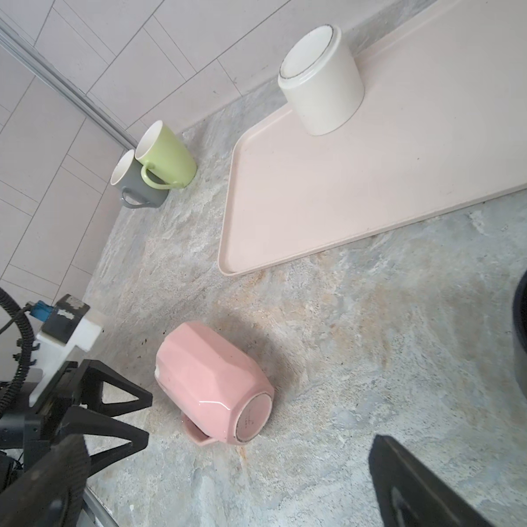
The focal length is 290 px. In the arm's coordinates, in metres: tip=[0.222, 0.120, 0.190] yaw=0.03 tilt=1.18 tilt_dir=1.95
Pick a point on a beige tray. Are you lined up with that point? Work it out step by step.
Beige tray: pixel (506, 94)
Where the gripper would land if lowered vertically: (393, 473)
Offset right in the picture ≈ 0.173 m
Offset up in the picture ≈ 0.265 m
Picture right, in the arm's axes = (cos(yaw), sin(yaw)) = (cos(0.03), sin(0.03)) = (1.000, 0.030)
Picture up, in the arm's axes = (-sin(yaw), cos(yaw)) = (-0.030, 1.000)
Move = offset right × picture right + offset up × picture up = 0.173 × (1.000, 0.030) + 0.265 × (-0.030, 1.000) = (0.165, 0.270) m
New position = tip + move = (0.222, 0.120) + (0.165, 0.270) = (0.387, 0.390) m
Distance to move = √(0.165² + 0.270²) = 0.316 m
Lined up (within 0.02 m)? 0.316 ≥ 0.02, so no
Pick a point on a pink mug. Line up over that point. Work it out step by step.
Pink mug: pixel (213, 381)
Where the gripper would land if lowered vertically: (393, 473)
Offset right in the picture ≈ -0.118 m
Offset up in the picture ≈ 0.068 m
Picture right, in the arm's axes = (cos(yaw), sin(yaw)) = (cos(0.03), sin(0.03)) = (1.000, 0.030)
Picture up, in the arm's axes = (-sin(yaw), cos(yaw)) = (-0.030, 1.000)
Move = offset right × picture right + offset up × picture up = -0.118 × (1.000, 0.030) + 0.068 × (-0.030, 1.000) = (-0.120, 0.064) m
New position = tip + move = (0.222, 0.120) + (-0.120, 0.064) = (0.102, 0.184) m
Distance to move = √((-0.120)² + 0.064²) = 0.136 m
Already lined up (within 0.02 m)? 0.136 ≥ 0.02, so no
